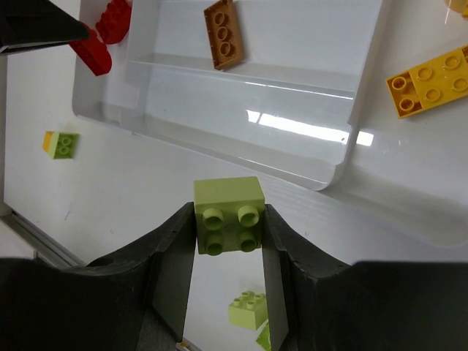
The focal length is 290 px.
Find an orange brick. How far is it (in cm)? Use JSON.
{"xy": [223, 33], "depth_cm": 29.3}
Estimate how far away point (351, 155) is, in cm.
24.4
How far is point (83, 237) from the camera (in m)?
0.48
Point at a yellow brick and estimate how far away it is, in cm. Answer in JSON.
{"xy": [431, 81], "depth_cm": 19.5}
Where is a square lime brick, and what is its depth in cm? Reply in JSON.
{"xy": [228, 215], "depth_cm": 12.7}
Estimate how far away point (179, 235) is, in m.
0.10
